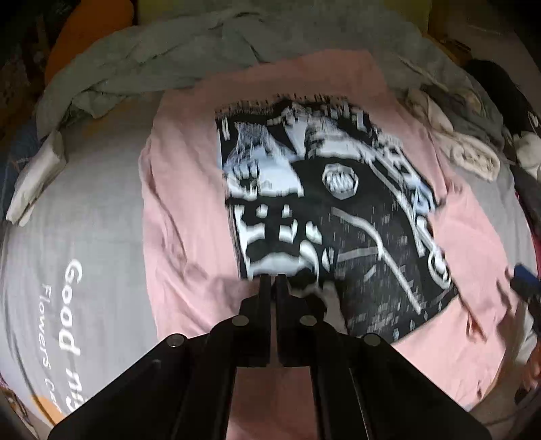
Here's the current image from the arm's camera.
- Could you check which is nearer to the camera, point column 398, row 197 or point column 121, row 141?
- Measured from the camera, the closer of point column 398, row 197 and point column 121, row 141 is point column 398, row 197.
- Find the black-and-white graphic. Give the pixel, then the depth in centimeters.
- column 321, row 210, 17.8 cm
- Camera-to-point column 291, row 213 range? (Unit: centimeters)
- Point column 291, row 213 is at a depth of 17.6 cm.
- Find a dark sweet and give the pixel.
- This photo doesn't show any dark sweet.
